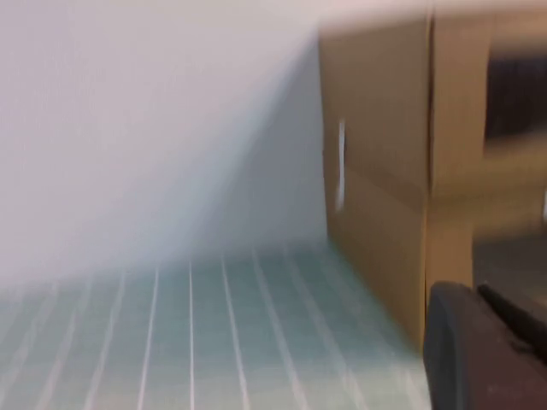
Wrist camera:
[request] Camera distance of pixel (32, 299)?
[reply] 26.5 in
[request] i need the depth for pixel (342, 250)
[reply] 26.9 in
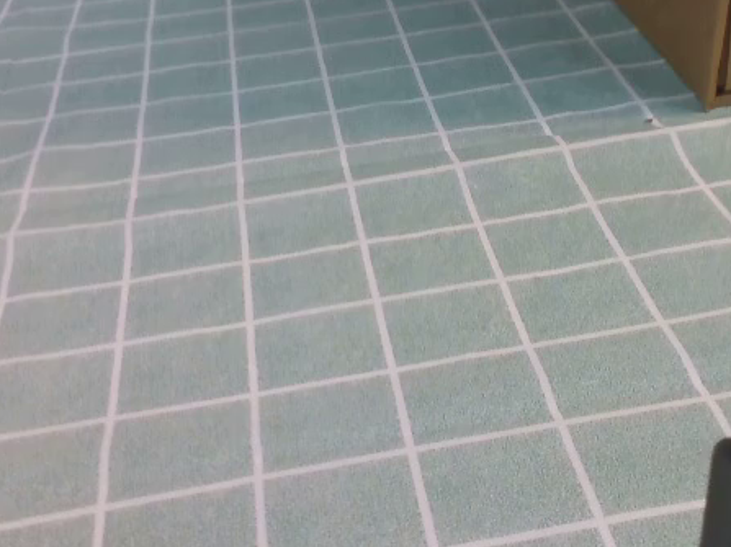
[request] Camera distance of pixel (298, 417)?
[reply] 12.6 in
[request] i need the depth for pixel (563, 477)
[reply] 11.2 in
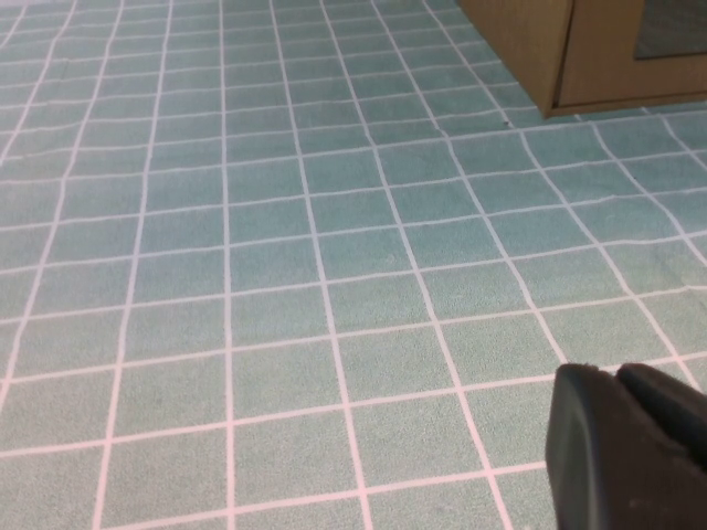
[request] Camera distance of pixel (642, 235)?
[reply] 13.7 in
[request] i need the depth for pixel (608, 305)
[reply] 12.2 in
